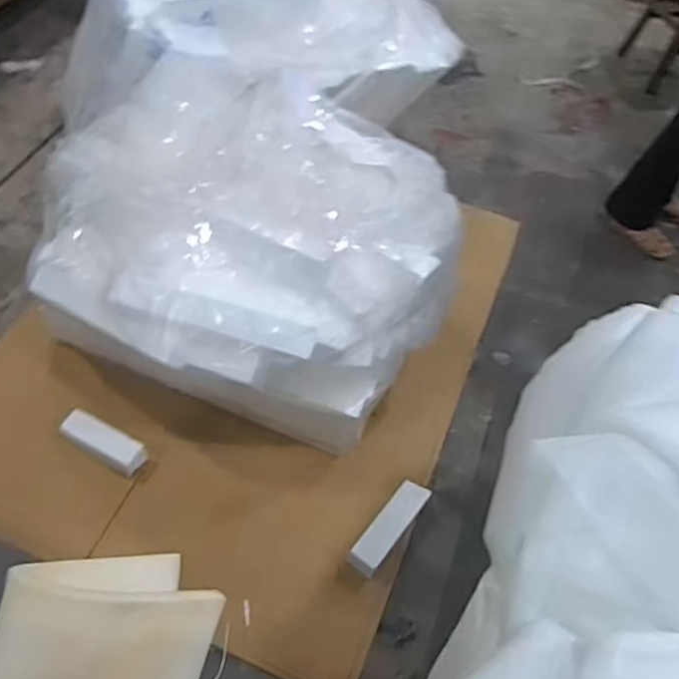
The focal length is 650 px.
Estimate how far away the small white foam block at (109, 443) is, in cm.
162.3
